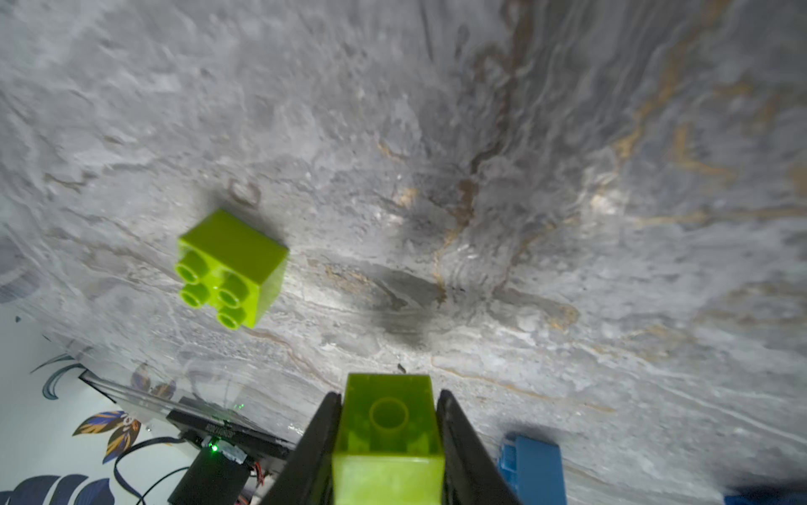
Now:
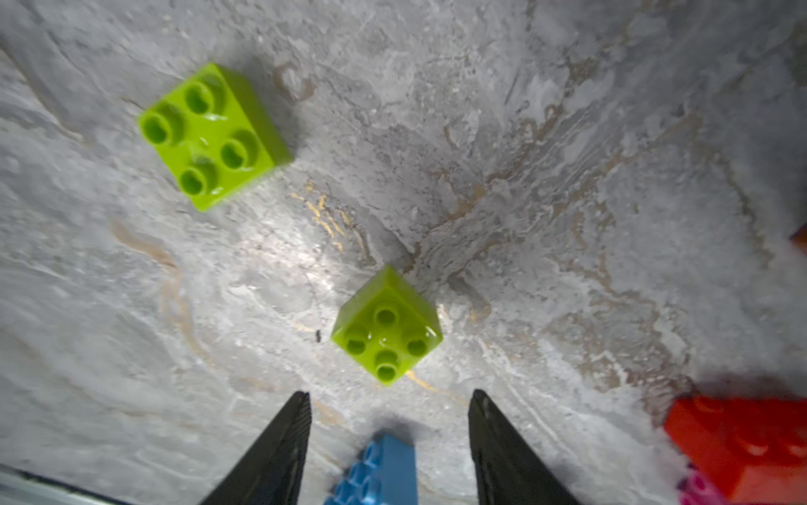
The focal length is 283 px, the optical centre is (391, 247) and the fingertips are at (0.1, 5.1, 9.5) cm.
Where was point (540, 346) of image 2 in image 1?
[702, 338]
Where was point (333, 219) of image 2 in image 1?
[347, 280]
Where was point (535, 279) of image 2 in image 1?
[635, 257]
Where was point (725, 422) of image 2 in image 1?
out of view
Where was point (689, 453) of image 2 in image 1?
out of view
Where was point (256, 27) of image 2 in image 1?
[196, 169]
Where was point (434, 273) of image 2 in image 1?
[473, 294]
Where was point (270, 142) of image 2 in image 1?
[253, 260]
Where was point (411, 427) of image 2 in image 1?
[544, 431]
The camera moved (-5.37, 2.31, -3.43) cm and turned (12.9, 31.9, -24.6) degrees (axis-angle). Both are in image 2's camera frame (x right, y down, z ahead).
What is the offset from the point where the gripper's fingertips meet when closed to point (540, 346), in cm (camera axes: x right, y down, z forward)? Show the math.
Match in image 1: (702, 338)
Lens distortion: small
Corrected for the turn = (702, 338) rotated by (-12.9, -31.9, 24.6) degrees = (432, 447)
Parallax in x = 432 - 540 = -108 px
Pixels from centre = 432 - 391 = 41 px
Depth = (focal length · move right - pixels from centre · move ahead) / parallax = (283 · (-5.37) - 41 · (-3.43)) / (-108) = (-1519.71 - (-140.63)) / (-108) = -1379.08 / (-108) = 12.8 cm
Right of the camera ≈ 6.8 cm
Down from the camera ≈ 4.2 cm
Offset = (right, down, depth) - fingertips = (6.8, 4.2, 12.8) - (0.1, 5.1, 9.5) = (6.7, -0.9, 3.3) cm
Would the fingertips close on that exact spot? no
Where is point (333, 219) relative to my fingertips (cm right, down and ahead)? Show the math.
Match in image 1: (347, 280)
Lens distortion: small
Corrected for the turn = (347, 280) rotated by (-12.9, -31.9, 24.6) degrees = (111, 296)
Parallax in x = 111 - 333 = -222 px
Pixels from centre = 111 - 391 = -280 px
Depth = (focal length · move right - pixels from centre · move ahead) / parallax = (283 · (-5.37) - (-280) · (-3.43)) / (-222) = (-1519.71 - 960.4) / (-222) = -2480.11 / (-222) = 11.2 cm
Right of the camera = (x - centre x) · depth / focal length = (333 - 391) · 11.2 / 283 = -2.3 cm
Down from the camera = (y - centre y) · depth / focal length = (219 - 247) · 11.2 / 283 = -1.1 cm
Offset = (right, down, depth) - fingertips = (-2.3, -1.1, 11.2) - (0.1, 5.1, 9.5) = (-2.4, -6.2, 1.7) cm
Would the fingertips close on that exact spot? no
